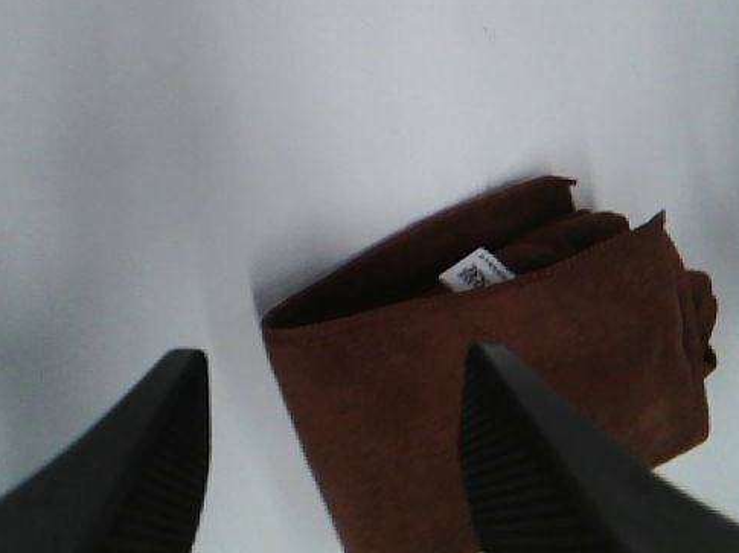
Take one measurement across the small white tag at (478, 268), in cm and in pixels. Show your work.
Physical size ≈ 2.5 cm
Edge pixels: (441, 280), (501, 262)
Size in pixels = √((501 - 441)² + (280 - 262)²) = 63 px
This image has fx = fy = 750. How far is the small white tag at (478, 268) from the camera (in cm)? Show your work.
Distance from the camera = focal length × physical size / size in pixels = 750 × 2.5 / 63 = 29.8 cm
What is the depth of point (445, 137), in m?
0.320
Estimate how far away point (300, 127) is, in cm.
29.8
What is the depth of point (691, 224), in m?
0.364
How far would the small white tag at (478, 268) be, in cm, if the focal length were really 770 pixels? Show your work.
Distance from the camera = focal length × physical size / size in pixels = 770 × 2.5 / 63 = 30.6 cm
